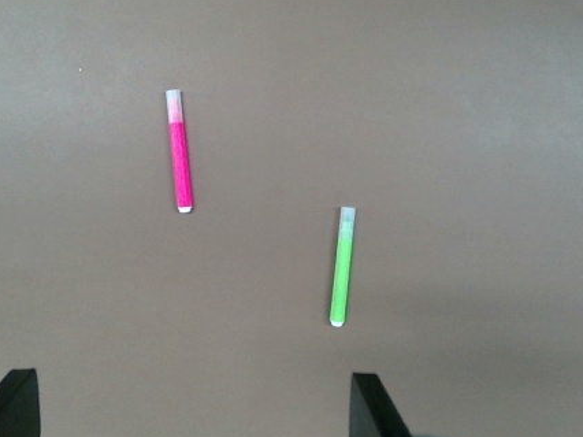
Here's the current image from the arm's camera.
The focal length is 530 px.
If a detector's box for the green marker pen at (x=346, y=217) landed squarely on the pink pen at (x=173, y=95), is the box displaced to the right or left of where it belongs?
left
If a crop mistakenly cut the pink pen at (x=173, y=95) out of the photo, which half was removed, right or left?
left
